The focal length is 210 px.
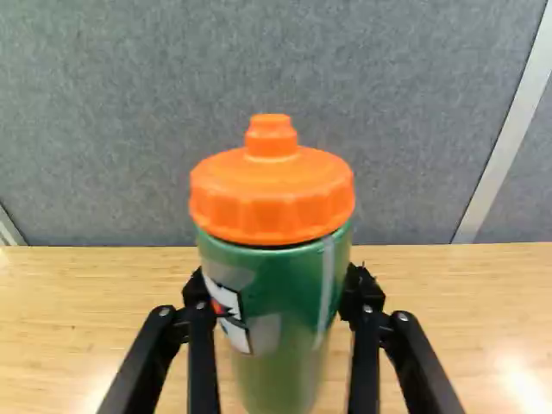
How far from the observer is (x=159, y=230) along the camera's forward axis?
1.213 ft

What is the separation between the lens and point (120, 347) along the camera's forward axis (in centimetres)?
21.1

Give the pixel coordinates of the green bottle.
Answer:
[281, 319]

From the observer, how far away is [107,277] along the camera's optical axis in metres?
0.295

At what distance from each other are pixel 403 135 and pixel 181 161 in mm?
328

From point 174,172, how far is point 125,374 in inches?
11.35

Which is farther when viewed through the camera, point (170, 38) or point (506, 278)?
point (506, 278)

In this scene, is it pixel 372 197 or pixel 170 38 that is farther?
pixel 372 197

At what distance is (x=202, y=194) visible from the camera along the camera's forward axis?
80 mm

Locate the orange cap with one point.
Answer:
(272,203)

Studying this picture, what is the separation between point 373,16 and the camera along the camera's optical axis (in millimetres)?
228

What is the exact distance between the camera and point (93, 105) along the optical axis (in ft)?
0.883

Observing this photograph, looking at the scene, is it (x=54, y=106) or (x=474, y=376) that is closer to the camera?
(x=474, y=376)

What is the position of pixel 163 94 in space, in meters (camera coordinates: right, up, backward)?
(-0.157, 0.157, -0.265)

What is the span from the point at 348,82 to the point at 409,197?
0.204 meters

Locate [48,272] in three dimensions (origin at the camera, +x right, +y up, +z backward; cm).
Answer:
(-35.8, -8.8, -30.1)

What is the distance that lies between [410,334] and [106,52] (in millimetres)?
405

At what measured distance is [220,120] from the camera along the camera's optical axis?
11.10 inches

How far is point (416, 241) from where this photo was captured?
38.4 centimetres
